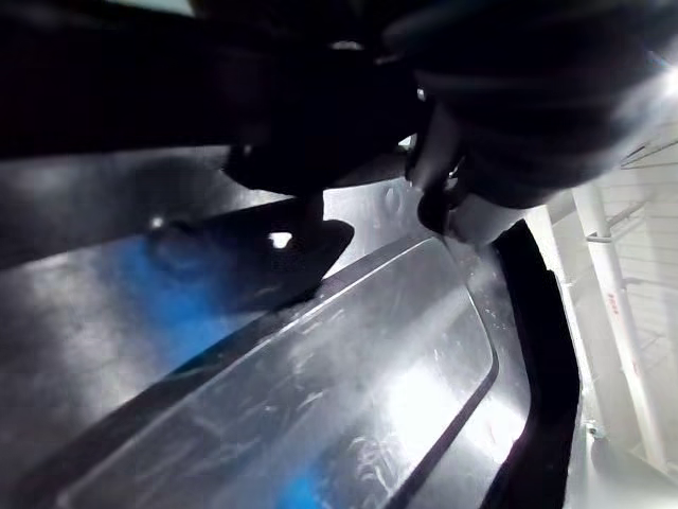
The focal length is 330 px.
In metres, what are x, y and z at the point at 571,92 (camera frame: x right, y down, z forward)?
(0.043, -0.035, 0.063)

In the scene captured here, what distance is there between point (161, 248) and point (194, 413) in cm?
4.0

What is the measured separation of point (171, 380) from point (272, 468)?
5.3 centimetres

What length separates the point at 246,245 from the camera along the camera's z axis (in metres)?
0.093

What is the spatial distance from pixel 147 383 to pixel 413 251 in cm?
11.5

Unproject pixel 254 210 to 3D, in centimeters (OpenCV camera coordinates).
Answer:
(-2.6, -1.8, 9.6)

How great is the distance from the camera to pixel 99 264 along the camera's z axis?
2.75 inches

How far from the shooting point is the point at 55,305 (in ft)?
0.211

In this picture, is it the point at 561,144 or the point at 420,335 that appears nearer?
the point at 561,144

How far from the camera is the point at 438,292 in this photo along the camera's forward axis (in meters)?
0.163

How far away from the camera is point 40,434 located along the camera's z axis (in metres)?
0.061

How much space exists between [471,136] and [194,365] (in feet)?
0.278

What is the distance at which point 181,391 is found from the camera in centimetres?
7.8

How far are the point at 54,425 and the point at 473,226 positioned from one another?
0.386 feet

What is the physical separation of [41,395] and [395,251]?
0.121 meters

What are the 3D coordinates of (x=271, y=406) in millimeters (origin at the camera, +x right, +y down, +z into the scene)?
(-21, 37, 93)

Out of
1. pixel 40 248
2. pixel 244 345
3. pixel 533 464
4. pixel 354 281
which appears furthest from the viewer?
pixel 533 464

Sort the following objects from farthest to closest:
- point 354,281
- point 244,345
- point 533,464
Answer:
point 533,464
point 354,281
point 244,345

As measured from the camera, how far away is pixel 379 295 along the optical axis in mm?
132

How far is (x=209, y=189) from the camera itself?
0.285ft

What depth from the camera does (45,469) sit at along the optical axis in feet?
0.198

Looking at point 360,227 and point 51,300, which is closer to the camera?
point 51,300

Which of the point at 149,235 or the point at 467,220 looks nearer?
the point at 149,235
